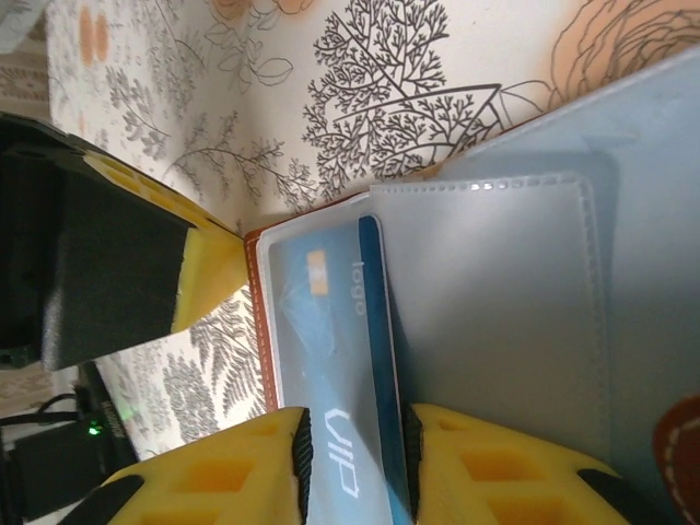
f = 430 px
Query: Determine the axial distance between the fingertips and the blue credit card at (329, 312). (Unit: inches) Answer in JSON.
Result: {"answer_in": 0.9}
